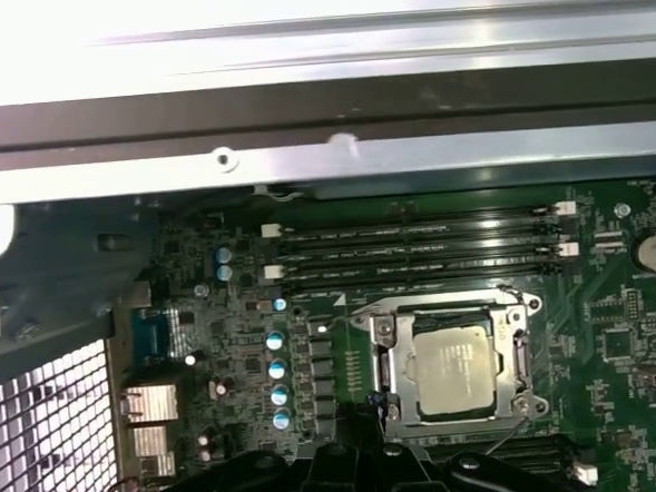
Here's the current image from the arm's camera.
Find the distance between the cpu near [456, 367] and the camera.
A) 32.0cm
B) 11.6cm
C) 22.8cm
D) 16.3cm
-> C
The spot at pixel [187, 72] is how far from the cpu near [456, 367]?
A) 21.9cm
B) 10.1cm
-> A
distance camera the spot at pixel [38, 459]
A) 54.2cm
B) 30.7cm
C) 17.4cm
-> C
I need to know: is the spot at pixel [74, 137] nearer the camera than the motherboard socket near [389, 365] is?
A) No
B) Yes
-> B
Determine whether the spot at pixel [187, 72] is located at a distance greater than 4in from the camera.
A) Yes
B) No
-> A
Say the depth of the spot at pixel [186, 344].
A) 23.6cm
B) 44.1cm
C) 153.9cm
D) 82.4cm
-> A
